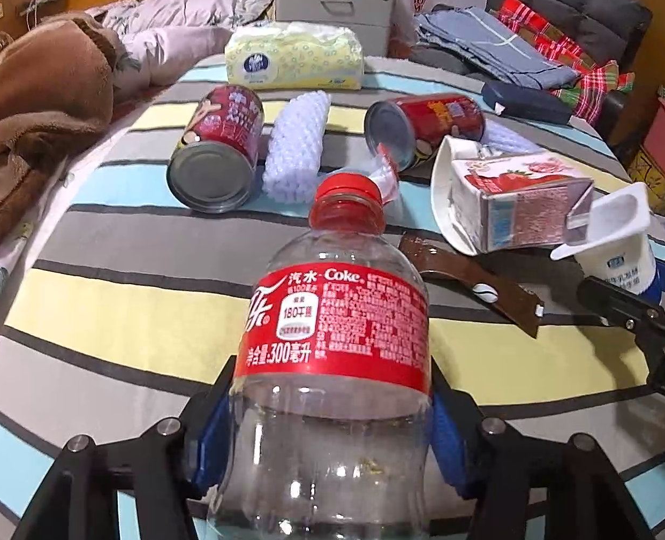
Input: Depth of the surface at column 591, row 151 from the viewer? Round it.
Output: About 12in
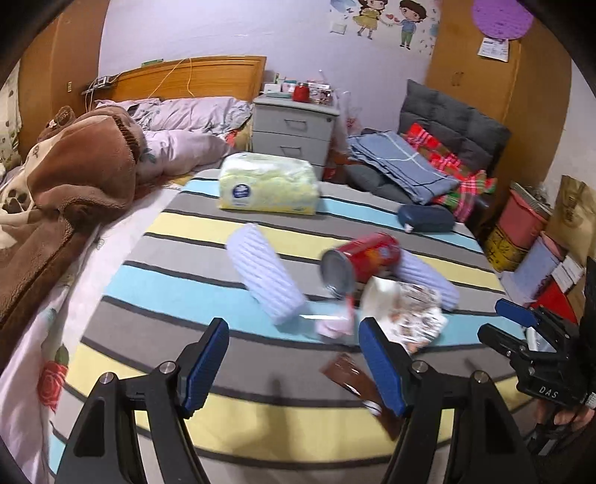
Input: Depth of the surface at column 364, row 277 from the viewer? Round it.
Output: About 8in
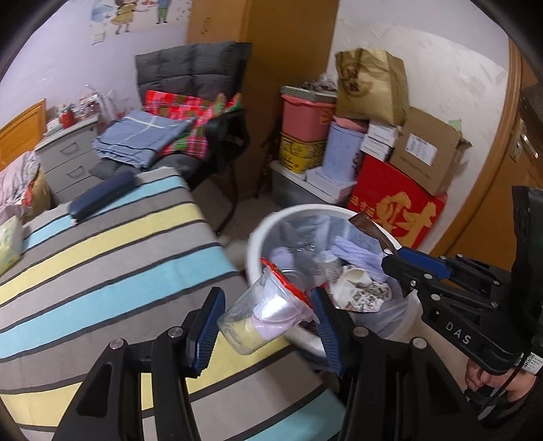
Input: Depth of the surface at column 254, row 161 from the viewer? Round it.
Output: About 41in
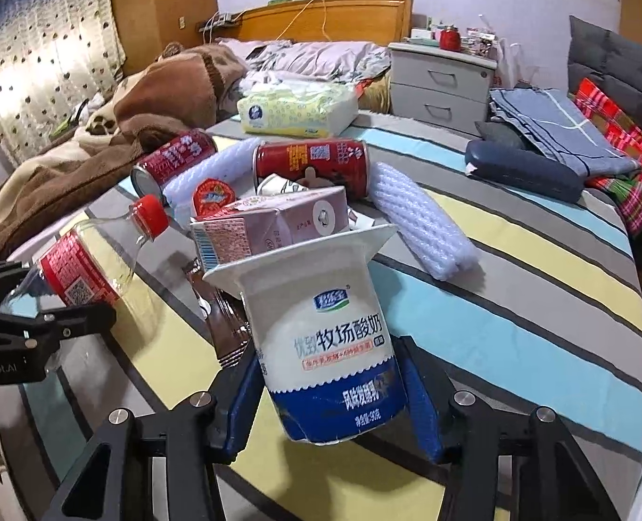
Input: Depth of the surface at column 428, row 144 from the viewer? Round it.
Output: About 12in
